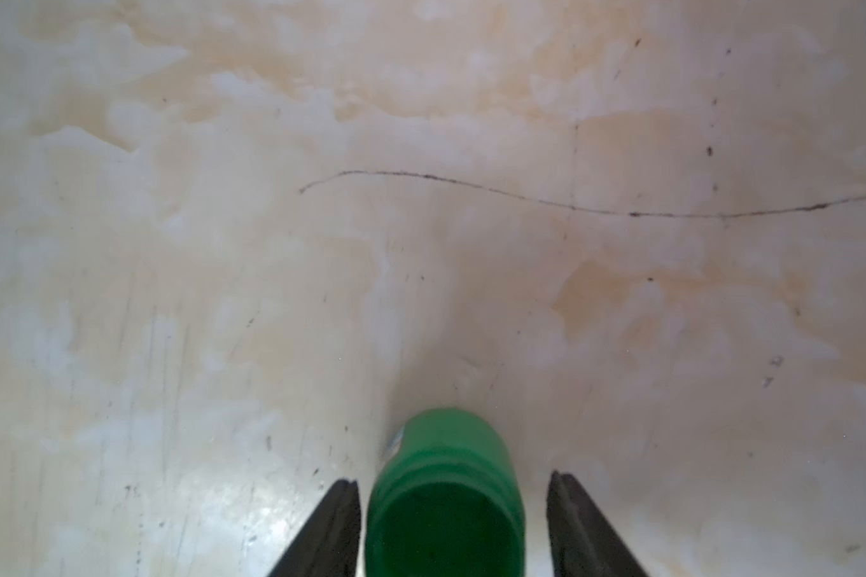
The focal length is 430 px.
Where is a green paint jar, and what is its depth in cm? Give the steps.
Position in the image: (447, 445)
Edge pixels: (366, 528), (523, 528)
Size in the image = 523 - 366 = 157 px
Physical size ≈ 3.0 cm
Distance from the camera = focal length · physical size / size in the image = 430 · 3.0 / 157 = 8.2 cm
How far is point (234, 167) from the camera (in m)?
0.111
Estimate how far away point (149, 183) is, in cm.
11.1
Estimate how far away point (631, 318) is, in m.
0.110
